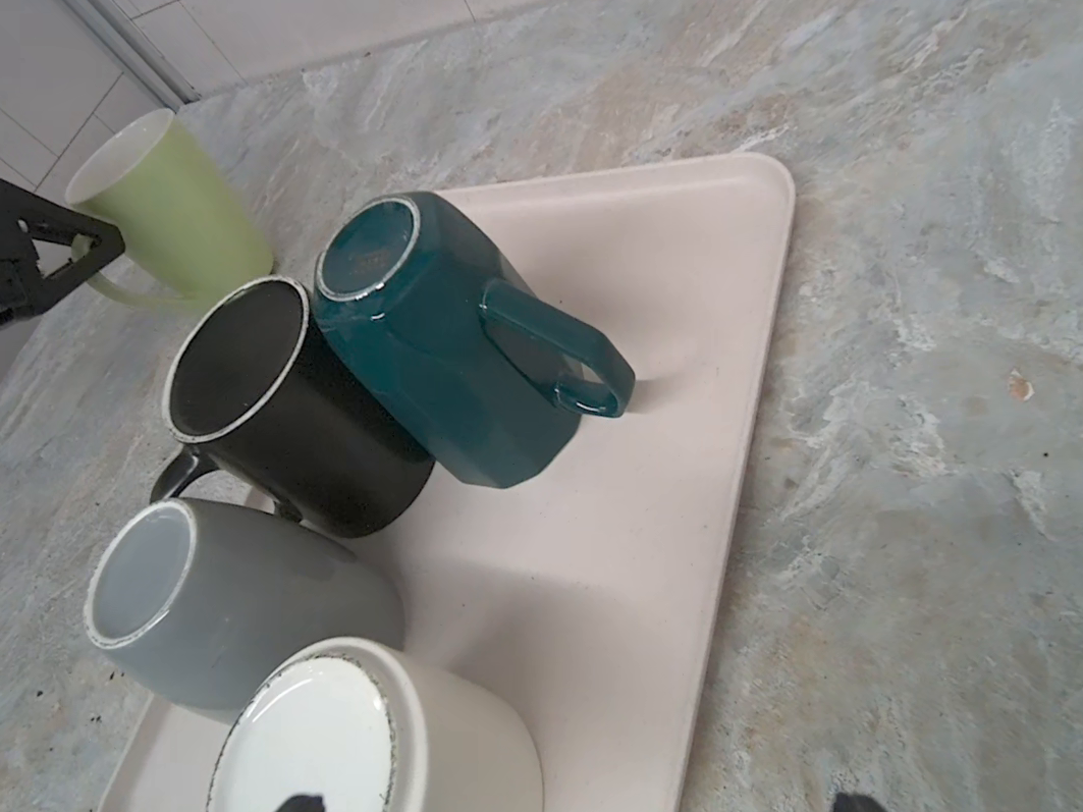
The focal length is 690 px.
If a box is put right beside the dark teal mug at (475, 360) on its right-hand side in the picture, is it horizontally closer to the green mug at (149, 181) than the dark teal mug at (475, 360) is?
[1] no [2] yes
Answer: [1]
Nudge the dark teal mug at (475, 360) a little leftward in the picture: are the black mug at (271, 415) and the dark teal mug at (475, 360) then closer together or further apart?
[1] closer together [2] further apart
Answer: [1]
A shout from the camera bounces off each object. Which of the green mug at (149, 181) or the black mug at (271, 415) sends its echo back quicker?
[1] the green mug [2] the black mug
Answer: [2]
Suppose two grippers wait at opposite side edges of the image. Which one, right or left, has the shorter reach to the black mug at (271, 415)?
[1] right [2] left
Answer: [2]
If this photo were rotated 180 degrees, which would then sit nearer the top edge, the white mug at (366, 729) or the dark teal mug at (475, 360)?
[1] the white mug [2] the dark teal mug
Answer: [1]
